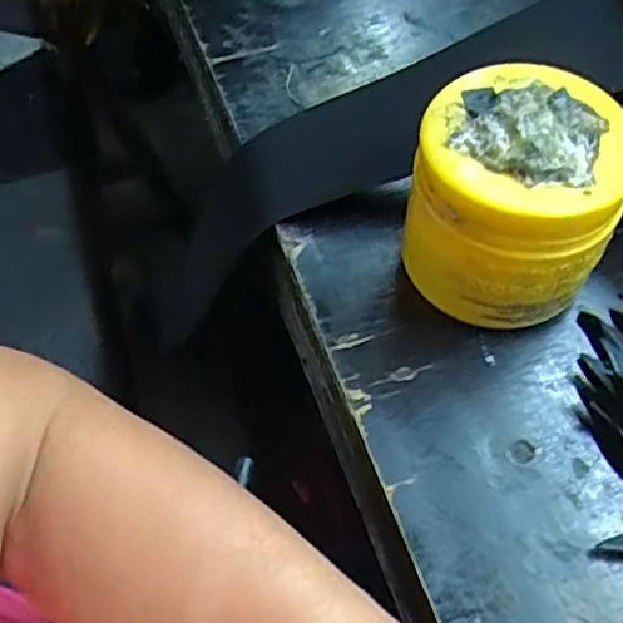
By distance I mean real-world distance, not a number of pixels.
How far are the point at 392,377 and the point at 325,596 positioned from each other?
0.134m

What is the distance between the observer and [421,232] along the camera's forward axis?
12.97 inches

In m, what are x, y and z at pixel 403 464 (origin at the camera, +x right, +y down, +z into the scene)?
(0.042, 0.070, 0.323)

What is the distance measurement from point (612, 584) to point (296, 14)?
397 millimetres

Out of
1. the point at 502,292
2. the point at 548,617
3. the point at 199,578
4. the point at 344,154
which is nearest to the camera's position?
the point at 199,578

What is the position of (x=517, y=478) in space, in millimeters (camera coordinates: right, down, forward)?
(93, 75, 321)

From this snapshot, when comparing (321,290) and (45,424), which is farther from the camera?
(321,290)

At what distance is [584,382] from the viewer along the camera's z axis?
346 mm

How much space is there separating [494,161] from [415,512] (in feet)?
0.507

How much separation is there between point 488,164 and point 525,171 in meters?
0.015

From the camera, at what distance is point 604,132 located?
30.0 cm

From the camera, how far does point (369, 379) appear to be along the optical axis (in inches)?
13.57

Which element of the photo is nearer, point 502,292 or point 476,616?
point 476,616

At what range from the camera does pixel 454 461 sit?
0.325 meters

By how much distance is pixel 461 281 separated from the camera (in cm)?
32.7

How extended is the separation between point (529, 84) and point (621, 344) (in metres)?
0.129

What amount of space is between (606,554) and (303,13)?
1.270 ft

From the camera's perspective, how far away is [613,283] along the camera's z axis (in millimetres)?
370

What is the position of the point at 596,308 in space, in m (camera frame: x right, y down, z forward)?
(0.147, -0.001, 0.368)

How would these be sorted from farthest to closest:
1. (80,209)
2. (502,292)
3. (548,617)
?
(80,209), (502,292), (548,617)

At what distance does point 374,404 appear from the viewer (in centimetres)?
33.9

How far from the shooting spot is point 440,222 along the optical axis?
0.312 meters
